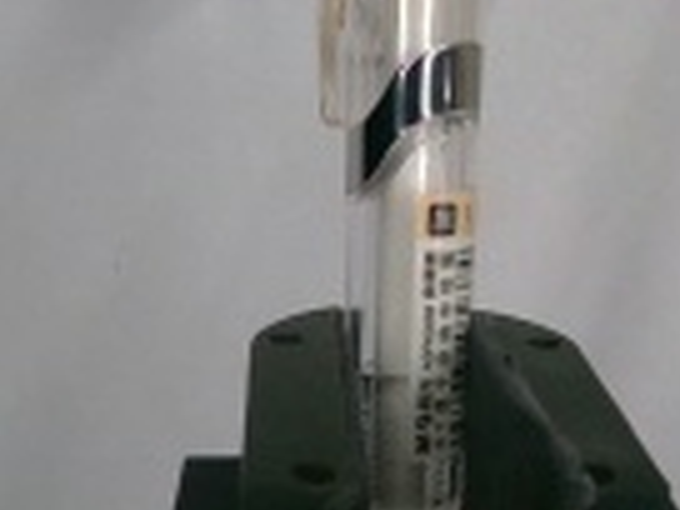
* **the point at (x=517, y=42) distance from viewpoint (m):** 0.225
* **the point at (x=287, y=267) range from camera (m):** 0.208
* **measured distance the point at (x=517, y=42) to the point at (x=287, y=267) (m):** 0.066
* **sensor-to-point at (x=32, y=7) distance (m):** 0.217
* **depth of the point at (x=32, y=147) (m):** 0.209
